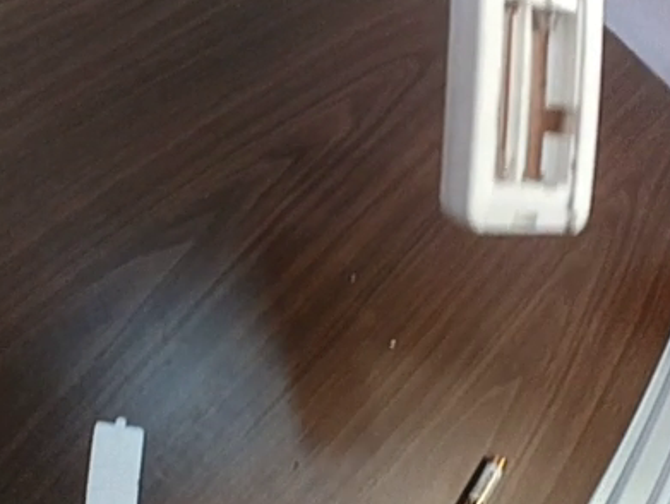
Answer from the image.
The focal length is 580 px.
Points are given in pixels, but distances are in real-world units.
distance from the spot at pixel x=602, y=491 to the spot at pixel x=60, y=54? approximately 43.5 centimeters
How do the spot at pixel x=60, y=54 and the spot at pixel x=127, y=451 compare, which is closer to the camera? the spot at pixel x=127, y=451
what's the gap in depth from the spot at pixel x=602, y=491 to the spot at pixel x=336, y=43 approximately 9.4 centimeters
distance camera the spot at pixel x=583, y=345 approximately 34.4 centimeters
I'd like to know which is nearer the camera: the spot at pixel x=633, y=359 or the spot at pixel x=76, y=191. the spot at pixel x=76, y=191
How far are the spot at pixel x=583, y=345 and the spot at pixel x=633, y=359 from each other? approximately 4.5 centimeters
How much distance lies between the spot at pixel x=76, y=191 and the spot at pixel x=336, y=43, point to point? approximately 20.9 centimeters
